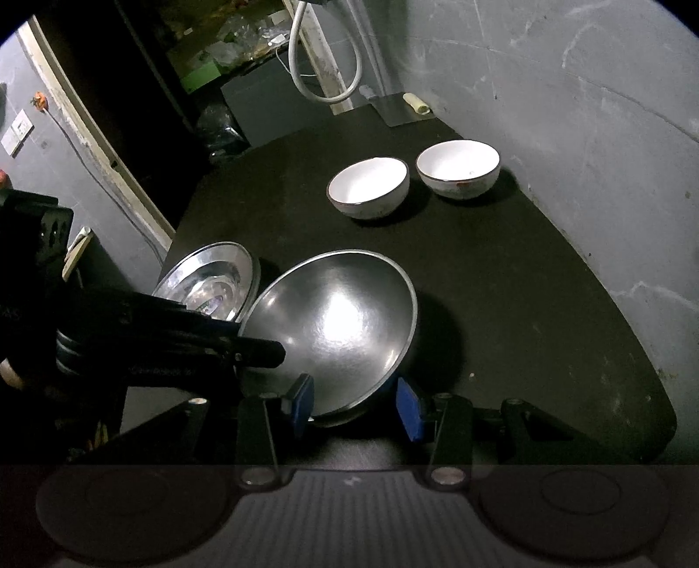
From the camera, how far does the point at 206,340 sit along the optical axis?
161mm

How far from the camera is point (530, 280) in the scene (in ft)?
0.751

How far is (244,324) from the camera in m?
0.209

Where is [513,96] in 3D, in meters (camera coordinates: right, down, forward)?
(0.147, -0.189, 0.231)

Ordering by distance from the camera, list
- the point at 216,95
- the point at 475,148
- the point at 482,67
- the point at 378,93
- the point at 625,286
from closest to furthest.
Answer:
the point at 625,286
the point at 482,67
the point at 475,148
the point at 378,93
the point at 216,95

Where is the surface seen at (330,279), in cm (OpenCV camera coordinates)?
(-1.7, -1.4, 22.1)

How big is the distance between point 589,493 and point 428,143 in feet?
1.473

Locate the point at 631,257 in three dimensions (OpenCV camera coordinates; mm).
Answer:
(195, -30, 165)

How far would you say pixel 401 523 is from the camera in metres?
0.042

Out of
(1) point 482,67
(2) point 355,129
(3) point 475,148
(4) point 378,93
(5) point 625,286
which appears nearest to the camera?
(5) point 625,286

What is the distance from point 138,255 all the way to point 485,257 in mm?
1178

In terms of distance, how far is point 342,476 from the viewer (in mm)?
55

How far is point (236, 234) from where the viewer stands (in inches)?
16.26

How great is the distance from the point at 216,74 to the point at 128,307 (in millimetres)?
2024

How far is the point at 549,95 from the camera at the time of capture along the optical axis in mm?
181

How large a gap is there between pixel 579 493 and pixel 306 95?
2.694 feet

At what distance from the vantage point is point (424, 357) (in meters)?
0.221

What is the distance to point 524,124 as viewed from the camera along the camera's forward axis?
9.41 inches

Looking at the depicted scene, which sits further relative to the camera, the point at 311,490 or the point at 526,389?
the point at 526,389

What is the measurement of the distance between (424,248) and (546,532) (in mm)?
266

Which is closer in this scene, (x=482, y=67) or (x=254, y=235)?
(x=482, y=67)

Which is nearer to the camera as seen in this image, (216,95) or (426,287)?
(426,287)

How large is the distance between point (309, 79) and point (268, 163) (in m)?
0.756
